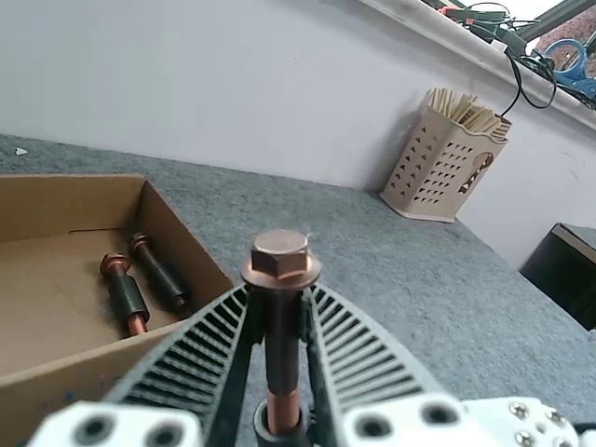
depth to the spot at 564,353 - 0.496 m
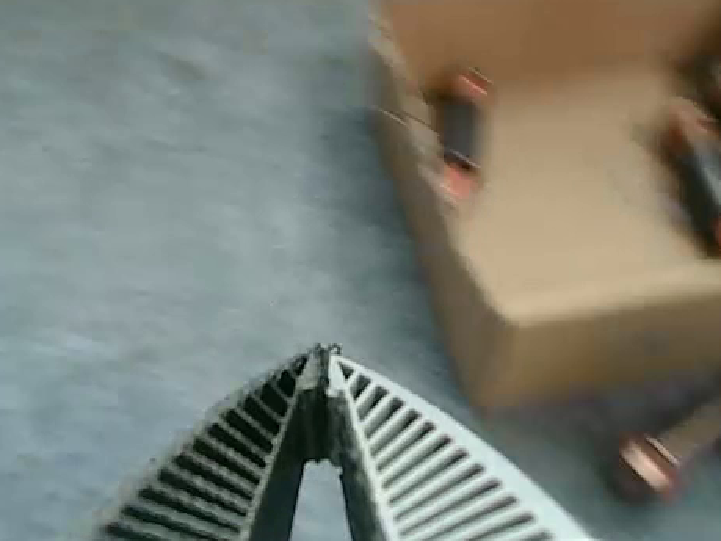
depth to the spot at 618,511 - 0.190 m
